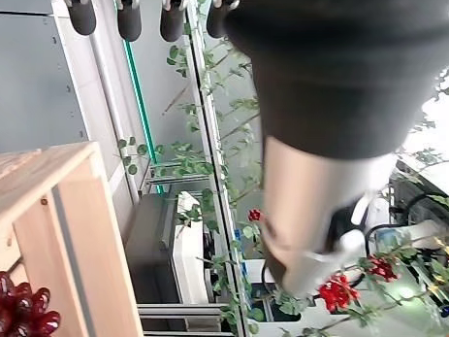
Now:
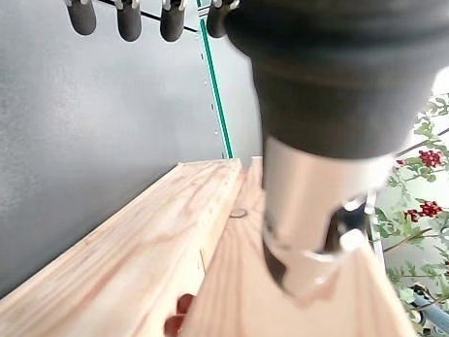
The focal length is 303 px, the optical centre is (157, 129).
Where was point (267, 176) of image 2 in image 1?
on the gripper
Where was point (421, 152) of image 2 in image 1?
hidden
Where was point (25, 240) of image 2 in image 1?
out of view
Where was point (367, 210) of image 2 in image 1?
on the gripper
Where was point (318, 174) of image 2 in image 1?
on the gripper
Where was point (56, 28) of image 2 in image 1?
out of view
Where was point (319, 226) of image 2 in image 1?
on the gripper
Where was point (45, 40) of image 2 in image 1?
out of view
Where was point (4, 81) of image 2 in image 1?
out of view
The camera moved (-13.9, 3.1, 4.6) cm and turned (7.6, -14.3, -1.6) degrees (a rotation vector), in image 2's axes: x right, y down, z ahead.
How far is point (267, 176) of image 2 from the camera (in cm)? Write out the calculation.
Match in image 1: it moves with the camera, so can't triangulate
Depth by eye: about 7.5 cm
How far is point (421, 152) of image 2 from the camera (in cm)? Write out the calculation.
Match in image 1: hidden, so can't triangulate
Depth by eye: about 95.5 cm
